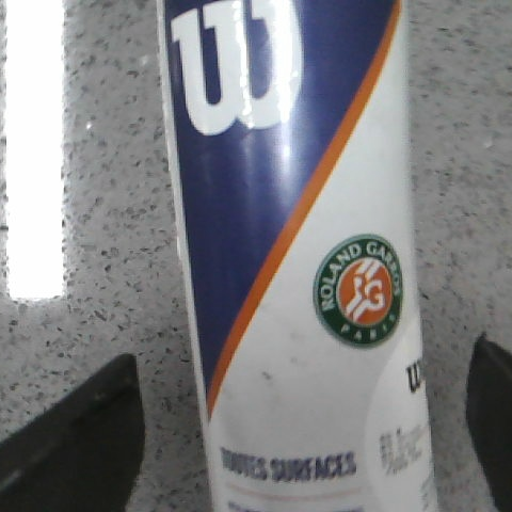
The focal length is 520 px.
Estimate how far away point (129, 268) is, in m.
0.175
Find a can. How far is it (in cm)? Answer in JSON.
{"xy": [325, 395], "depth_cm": 9.2}
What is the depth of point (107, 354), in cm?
17.6
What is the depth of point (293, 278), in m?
0.088
